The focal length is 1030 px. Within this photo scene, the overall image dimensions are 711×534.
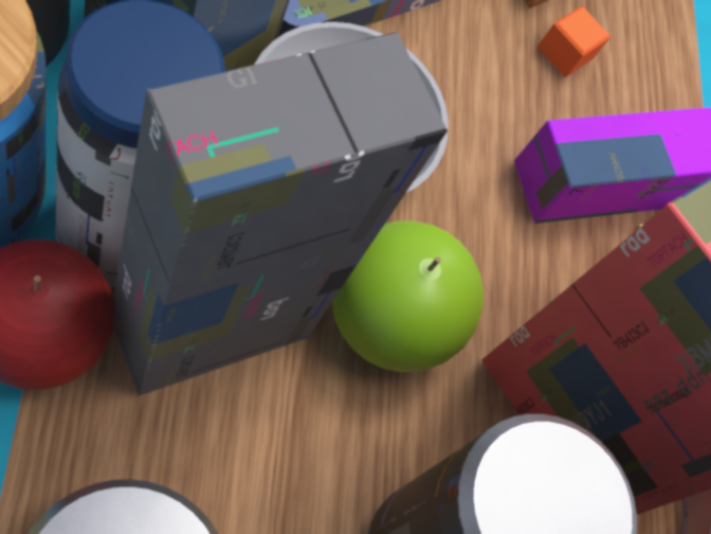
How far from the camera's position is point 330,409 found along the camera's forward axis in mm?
474

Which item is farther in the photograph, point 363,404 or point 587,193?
point 587,193

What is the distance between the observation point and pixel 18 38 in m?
0.372

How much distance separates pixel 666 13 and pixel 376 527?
37.5cm

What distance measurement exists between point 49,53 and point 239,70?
231 mm

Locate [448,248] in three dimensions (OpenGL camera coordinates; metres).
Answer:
(0.041, 0.008, -0.453)

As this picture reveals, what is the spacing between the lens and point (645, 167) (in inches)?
20.68

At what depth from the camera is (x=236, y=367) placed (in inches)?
18.50

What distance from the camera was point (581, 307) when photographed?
0.421 meters

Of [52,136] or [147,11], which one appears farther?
[52,136]

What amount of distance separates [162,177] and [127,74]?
2.54 inches

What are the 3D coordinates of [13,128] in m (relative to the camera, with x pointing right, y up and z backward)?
(-0.128, 0.051, -0.378)

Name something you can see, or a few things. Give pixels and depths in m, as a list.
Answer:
- box (261, 201): 0.305 m
- block (573, 41): 0.572 m

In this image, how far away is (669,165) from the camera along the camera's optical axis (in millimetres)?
530

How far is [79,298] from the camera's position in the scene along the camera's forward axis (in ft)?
1.332

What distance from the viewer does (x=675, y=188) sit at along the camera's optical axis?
1.788ft

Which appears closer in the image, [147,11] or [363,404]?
[147,11]

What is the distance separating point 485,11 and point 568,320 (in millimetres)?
237
